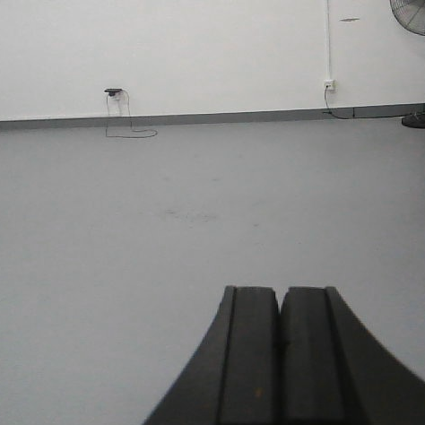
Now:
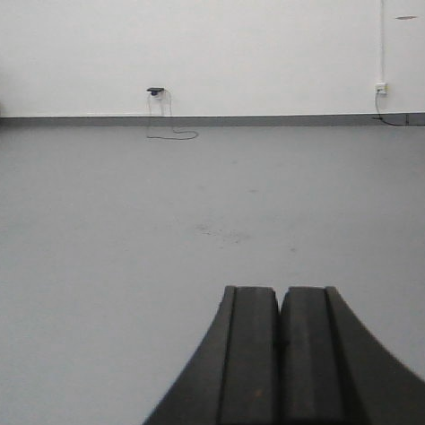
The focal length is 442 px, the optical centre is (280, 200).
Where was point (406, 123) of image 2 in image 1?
[353, 116]
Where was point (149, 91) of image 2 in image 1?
[106, 91]
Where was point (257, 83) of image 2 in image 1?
[214, 82]
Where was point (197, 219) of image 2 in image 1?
[166, 205]
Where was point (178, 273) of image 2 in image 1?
[154, 250]
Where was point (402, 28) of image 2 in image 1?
[345, 29]
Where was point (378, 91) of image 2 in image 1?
[327, 87]
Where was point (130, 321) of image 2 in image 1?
[113, 291]
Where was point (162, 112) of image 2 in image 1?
[121, 112]
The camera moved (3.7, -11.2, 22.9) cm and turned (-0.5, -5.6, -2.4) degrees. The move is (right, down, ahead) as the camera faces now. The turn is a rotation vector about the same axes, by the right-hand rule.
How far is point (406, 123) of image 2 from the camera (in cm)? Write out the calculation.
Match in image 1: (353, 116)
Lens distortion: small
With the camera's turn undone = (353, 116) rotated by (0.5, 5.6, 2.4) degrees = (402, 114)
Parallax in y = 114 - 123 = -9 px, too small to triangulate
Depth by eye ≈ 359.2 cm
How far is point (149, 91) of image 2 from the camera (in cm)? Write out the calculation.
Match in image 1: (106, 91)
Lens distortion: small
With the camera's turn undone = (106, 91) rotated by (0.5, 5.6, 2.4) degrees = (158, 84)
Parallax in x = 158 - 149 = 9 px, too small to triangulate
Depth by eye ≈ 412.8 cm
